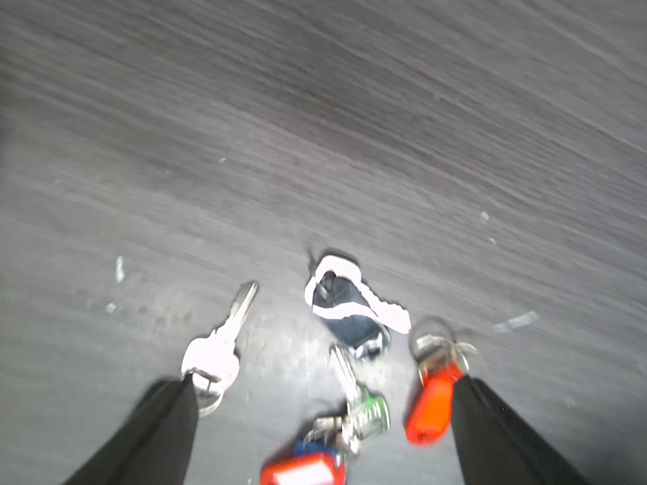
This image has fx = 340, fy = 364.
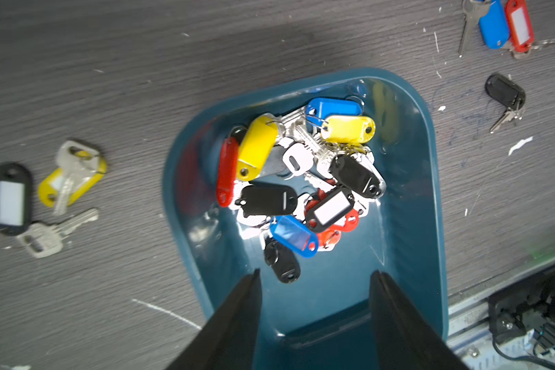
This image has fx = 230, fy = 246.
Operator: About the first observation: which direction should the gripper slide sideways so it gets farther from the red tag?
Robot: left
